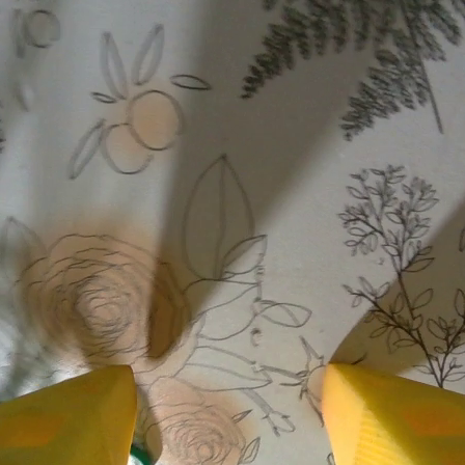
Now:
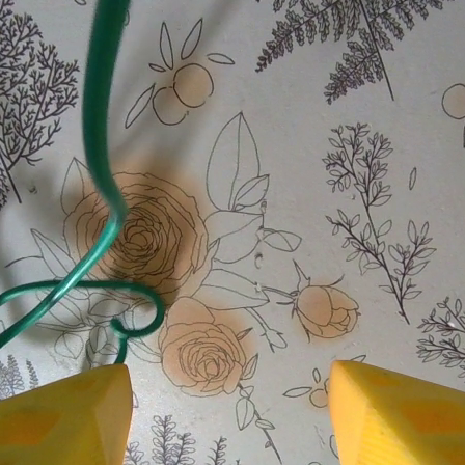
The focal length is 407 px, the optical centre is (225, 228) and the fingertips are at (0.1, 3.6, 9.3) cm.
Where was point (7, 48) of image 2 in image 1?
out of view
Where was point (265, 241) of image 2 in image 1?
[263, 315]
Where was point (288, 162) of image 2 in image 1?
[291, 219]
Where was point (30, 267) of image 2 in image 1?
out of view
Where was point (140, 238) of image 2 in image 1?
[105, 311]
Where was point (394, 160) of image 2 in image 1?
[440, 213]
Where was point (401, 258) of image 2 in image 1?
[443, 335]
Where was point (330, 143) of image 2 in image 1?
[349, 193]
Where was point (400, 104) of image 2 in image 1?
[451, 137]
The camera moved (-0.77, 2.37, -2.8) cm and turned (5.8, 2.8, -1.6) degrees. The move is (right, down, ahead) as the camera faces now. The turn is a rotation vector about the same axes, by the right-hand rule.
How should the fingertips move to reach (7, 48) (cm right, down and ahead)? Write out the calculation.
Match in image 1: out of view, so can't triangulate
Estimated depth ≈ 10.2 cm
Right of the camera = (x − centre x) × depth / focal length = (7 − 225) × 10.2 / 407 = -5.5 cm
Down from the camera = (y − centre y) × depth / focal length = (48 − 228) × 10.2 / 407 = -4.5 cm
Offset = (right, down, depth) − fingertips = (-5.5, -4.5, 10.2) − (0.1, 3.6, 9.3) = (-5.6, -8.1, 0.9) cm
Between the fingers? no
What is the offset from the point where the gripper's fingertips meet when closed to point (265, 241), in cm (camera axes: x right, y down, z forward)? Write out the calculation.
Match in image 1: (263, 315)
Lens distortion: small
Corrected for the turn = (263, 315) rotated by (-5.8, -2.8, 1.6) degrees = (241, 360)
Shift in y = 360 − 241 = 119 px
Pixels from centre = 360 − 228 = 132 px
Depth = (focal length × move down − pixels from centre × move ahead) / shift = (407 × 2.37 − 132 × (-2.8)) / 119 = (964.59 − (-369.6)) / 119 = 1334.19 / 119 = 11.2 cm
Right of the camera = (x − centre x) × depth / focal length = (265 − 225) × 11.2 / 407 = 1.1 cm
Down from the camera = (y − centre y) × depth / focal length = (241 − 228) × 11.2 / 407 = 0.4 cm
Offset = (right, down, depth) − fingertips = (1.1, 0.4, 11.2) − (0.1, 3.6, 9.3) = (1.0, -3.2, 1.9) cm
Between the fingers? no
